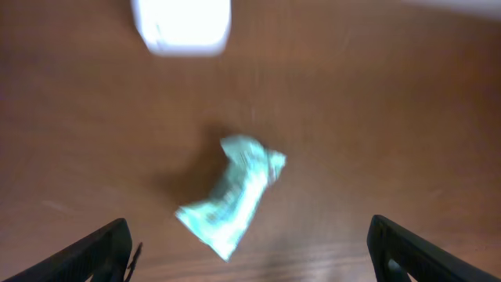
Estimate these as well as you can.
The lateral move that lines the hand up with the green packet is 3.1 cm to the left.
The approach-axis offset between the TCP and the green packet is 10.3 cm.
